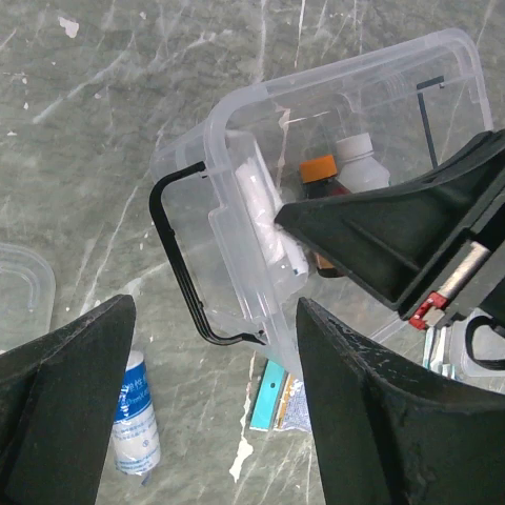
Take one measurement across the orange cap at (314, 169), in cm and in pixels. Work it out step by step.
True span ~ 2.8 cm
Edges: (301, 173), (334, 164)
Apparent span = sqrt((334 - 301)**2 + (173 - 164)**2) = 34 px
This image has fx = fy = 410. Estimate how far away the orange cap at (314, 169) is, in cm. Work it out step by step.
Depth = focal length * true span / apparent span = 410 * 2.8 / 34 = 33.8 cm
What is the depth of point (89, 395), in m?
0.104
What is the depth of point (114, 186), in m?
0.293
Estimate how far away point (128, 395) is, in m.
0.275
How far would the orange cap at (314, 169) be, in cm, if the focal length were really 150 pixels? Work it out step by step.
Depth = focal length * true span / apparent span = 150 * 2.8 / 34 = 12.4 cm
